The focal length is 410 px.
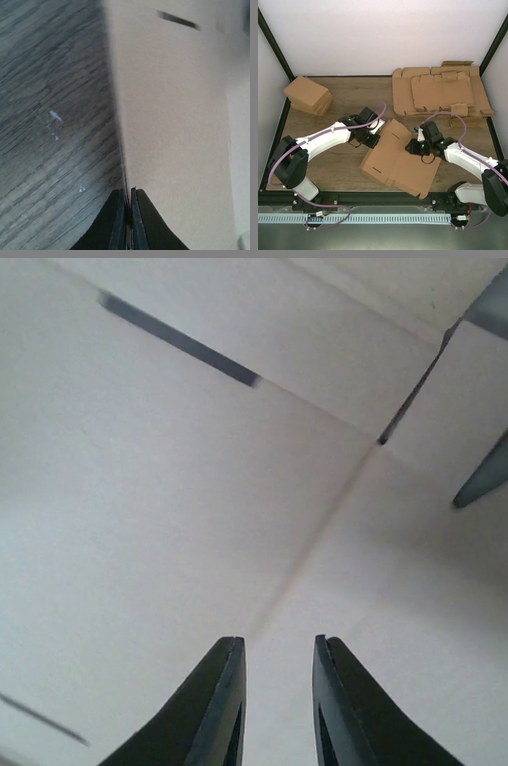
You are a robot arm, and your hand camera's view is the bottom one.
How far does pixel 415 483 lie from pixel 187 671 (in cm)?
13.3

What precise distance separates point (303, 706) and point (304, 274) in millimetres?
158

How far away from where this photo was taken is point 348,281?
0.440ft

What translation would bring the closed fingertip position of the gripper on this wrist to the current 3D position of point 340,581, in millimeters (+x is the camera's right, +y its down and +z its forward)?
(25, -10, 49)

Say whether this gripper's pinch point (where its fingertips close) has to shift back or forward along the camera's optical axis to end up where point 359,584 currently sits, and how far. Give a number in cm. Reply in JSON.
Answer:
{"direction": "forward", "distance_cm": 4.5}

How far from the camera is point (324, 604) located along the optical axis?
0.148 m

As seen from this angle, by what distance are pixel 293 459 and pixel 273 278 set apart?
6.6 cm

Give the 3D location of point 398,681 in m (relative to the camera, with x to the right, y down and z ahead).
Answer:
(0.048, 0.056, 0.134)

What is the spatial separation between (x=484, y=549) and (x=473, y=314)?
6.7 centimetres

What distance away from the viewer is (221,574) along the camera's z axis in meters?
0.176

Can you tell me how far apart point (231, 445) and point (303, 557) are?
53 mm

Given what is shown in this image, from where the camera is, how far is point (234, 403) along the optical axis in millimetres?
163

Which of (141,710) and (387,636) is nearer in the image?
(387,636)

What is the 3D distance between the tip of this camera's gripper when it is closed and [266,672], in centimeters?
7.7

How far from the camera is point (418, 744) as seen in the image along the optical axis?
0.053 m

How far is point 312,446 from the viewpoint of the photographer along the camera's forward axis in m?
0.146

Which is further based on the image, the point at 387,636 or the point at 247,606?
the point at 247,606

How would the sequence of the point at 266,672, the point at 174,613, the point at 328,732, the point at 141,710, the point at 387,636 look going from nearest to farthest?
the point at 328,732 → the point at 387,636 → the point at 266,672 → the point at 174,613 → the point at 141,710

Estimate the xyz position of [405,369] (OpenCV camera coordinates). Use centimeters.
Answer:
(4.7, -4.4, 12.6)

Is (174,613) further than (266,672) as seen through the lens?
Yes

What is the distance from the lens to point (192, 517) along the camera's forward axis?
0.595 ft

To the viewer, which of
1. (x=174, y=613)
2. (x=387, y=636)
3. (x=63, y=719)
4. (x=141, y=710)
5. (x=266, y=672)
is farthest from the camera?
(x=63, y=719)

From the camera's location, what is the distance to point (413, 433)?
126 mm

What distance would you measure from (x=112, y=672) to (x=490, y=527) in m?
0.197

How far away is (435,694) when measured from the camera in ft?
0.419

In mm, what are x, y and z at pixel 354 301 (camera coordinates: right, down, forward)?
(33, -69, 133)

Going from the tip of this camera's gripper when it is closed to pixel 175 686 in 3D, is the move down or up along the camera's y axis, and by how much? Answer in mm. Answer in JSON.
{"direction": "down", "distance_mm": 49}
